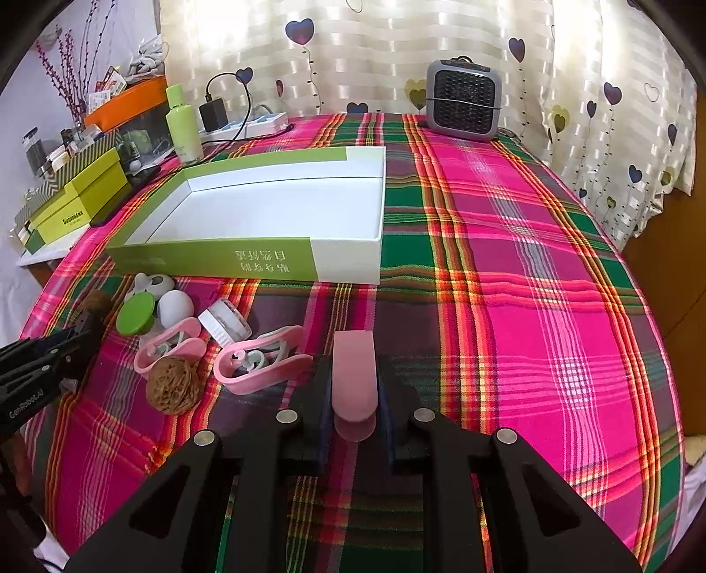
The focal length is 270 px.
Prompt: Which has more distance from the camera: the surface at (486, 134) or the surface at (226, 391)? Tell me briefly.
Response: Looks like the surface at (486, 134).

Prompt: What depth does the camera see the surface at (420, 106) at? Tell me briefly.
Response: 47.4 centimeters.

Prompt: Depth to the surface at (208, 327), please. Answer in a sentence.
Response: The surface at (208, 327) sits about 12.3 centimeters away.

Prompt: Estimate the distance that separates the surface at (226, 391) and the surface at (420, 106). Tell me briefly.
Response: Somewhere around 61.9 centimeters.

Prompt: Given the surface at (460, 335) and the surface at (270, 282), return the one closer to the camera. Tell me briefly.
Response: The surface at (460, 335), I think.

